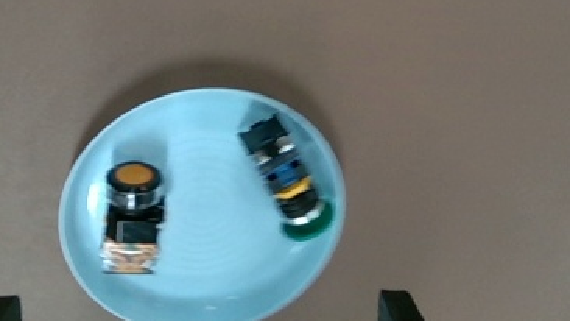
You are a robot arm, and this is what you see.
Input: How far must you still advance to be level with the orange switch at [133, 215]?
A) 8.1 inches
B) 1.8 inches
C) 0.8 inches
D) 3.8 inches
Output: A)
Input: If the end effector travels 6 inches straight along where it's pointed, does it stop short of the green-topped switch at [284, 178]?
A) Yes
B) No
Output: A)
Input: Does aligning the hand with the green-topped switch at [284, 178] involve moving right?
A) Yes
B) No
Output: A)
